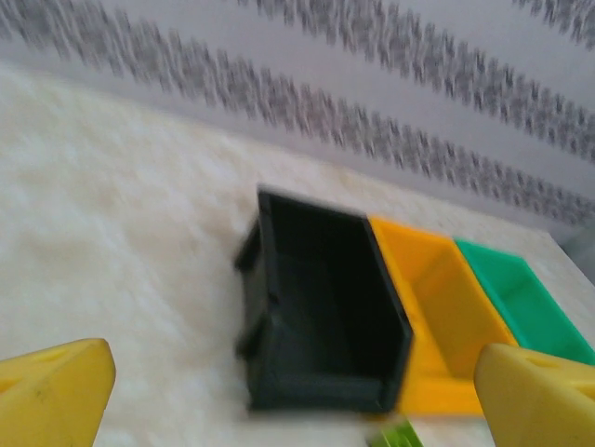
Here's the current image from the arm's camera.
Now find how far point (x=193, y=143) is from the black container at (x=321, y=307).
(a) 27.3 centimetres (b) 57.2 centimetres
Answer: a
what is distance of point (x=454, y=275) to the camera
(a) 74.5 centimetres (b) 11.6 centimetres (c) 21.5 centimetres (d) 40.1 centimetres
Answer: d
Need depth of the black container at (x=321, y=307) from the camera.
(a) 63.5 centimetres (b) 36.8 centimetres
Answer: b
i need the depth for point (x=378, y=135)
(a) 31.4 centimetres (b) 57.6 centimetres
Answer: b
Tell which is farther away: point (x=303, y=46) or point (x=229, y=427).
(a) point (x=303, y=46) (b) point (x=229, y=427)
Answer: a
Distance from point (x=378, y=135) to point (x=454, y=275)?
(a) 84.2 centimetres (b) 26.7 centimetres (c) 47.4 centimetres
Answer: b
